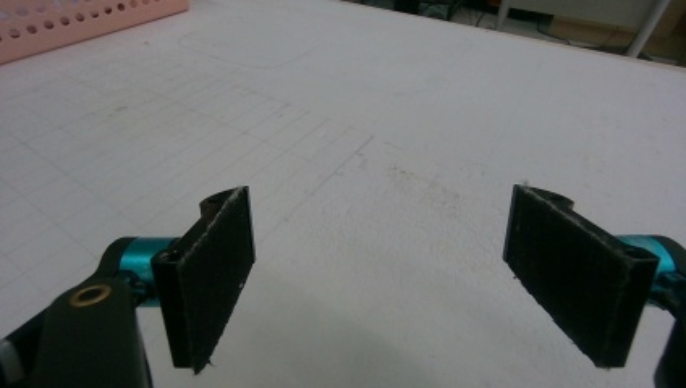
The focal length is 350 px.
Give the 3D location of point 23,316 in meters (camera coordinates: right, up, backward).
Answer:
(-0.132, -0.051, -0.145)

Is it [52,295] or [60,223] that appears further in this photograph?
[60,223]

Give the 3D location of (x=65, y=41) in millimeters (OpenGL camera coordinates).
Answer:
(-290, 160, -365)

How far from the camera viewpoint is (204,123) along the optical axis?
0.850 ft

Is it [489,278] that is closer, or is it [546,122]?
[489,278]

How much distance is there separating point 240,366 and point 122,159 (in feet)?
0.548

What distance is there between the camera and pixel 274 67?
0.333 metres

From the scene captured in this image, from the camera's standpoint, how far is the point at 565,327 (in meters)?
0.078

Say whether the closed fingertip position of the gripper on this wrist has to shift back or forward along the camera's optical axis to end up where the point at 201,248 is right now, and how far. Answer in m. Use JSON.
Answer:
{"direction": "back", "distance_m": 0.041}

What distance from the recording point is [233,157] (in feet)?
0.755

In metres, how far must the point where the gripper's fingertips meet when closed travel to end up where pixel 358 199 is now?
0.089

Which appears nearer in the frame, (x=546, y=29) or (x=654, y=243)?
(x=654, y=243)

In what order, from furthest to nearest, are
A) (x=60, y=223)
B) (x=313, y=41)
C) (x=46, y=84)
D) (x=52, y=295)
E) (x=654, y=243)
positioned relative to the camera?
1. (x=313, y=41)
2. (x=46, y=84)
3. (x=60, y=223)
4. (x=52, y=295)
5. (x=654, y=243)

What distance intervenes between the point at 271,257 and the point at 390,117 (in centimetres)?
14.9

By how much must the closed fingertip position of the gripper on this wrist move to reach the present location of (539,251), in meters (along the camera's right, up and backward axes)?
(0.040, -0.008, 0.026)

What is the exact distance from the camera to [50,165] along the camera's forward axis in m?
0.223

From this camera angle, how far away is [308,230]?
18.5cm

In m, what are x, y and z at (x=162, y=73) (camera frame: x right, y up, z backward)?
(-0.166, 0.111, -0.323)

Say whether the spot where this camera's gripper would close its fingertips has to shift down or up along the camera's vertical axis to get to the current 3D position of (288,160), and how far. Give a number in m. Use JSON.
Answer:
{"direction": "up", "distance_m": 0.028}

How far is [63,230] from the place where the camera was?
18.4 centimetres

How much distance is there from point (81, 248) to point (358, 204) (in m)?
0.144

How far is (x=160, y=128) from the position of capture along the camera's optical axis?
0.255m

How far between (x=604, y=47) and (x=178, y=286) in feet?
8.084

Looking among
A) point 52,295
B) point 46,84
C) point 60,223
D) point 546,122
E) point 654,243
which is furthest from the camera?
point 46,84

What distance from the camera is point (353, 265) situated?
0.168m

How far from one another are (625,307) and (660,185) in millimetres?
206

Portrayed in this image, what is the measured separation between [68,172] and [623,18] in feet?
6.626
